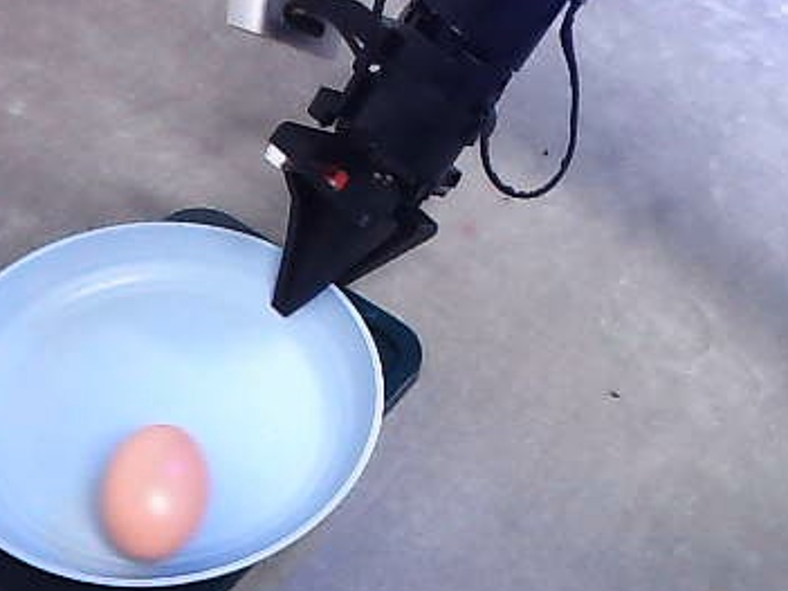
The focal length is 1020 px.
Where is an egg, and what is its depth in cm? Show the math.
Position in the image: (158, 475)
Opposite edges: (154, 425), (154, 560)
Span in pixels = 560 - 425 = 135 px
Actual span: about 6.2 cm
Depth = focal length * actual span / span in pixels = 1020 * 6.2 / 135 = 46.8 cm
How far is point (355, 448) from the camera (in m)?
0.475
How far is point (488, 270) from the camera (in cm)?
58.2
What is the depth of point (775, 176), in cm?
66.9
